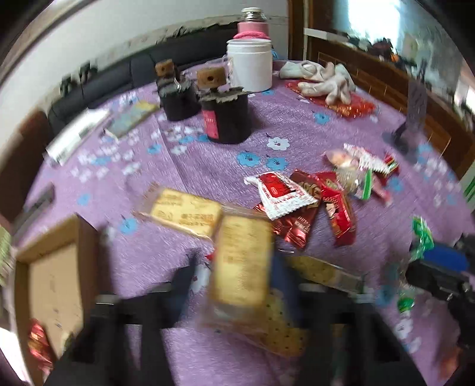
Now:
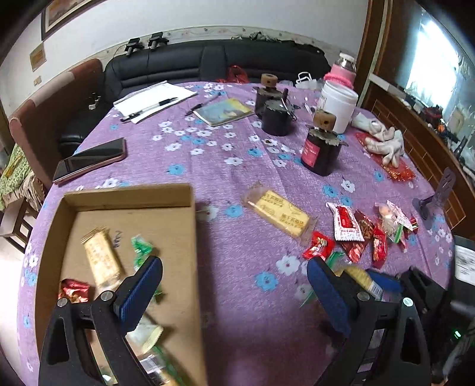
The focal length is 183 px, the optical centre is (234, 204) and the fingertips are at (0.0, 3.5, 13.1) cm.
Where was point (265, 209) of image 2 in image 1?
[161, 215]
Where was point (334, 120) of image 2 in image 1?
[221, 73]
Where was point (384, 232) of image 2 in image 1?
[339, 191]
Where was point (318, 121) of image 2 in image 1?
[200, 81]
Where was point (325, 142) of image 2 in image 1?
[217, 102]
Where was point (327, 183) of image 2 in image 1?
[243, 150]
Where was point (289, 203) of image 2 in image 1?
[189, 196]
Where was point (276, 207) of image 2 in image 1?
[174, 208]
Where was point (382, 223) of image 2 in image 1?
[336, 176]
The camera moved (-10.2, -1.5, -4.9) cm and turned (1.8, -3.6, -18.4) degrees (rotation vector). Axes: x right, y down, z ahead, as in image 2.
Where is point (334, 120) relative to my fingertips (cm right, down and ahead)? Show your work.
In image 1: (221, 73)
Lens distortion: too large to triangulate
Estimated depth ≈ 21.5 cm
Right of the camera ≈ 14.3 cm
Down from the camera ≈ -12.1 cm
From the fingertips = (right, down, depth) − fingertips = (14.3, -12.1, 21.5) − (0.0, 3.5, 13.1) = (14.3, -15.6, 8.4) cm
Would the fingertips close on that exact spot? no
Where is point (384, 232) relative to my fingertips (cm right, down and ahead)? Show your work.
In image 1: (339, 191)
Lens distortion: too large to triangulate
Estimated depth ≈ 17.6 cm
Right of the camera ≈ 19.4 cm
Down from the camera ≈ 3.7 cm
From the fingertips = (right, down, depth) − fingertips = (19.4, 3.7, 17.6) − (0.0, 3.5, 13.1) = (19.4, 0.2, 4.5) cm
Would the fingertips close on that exact spot? no
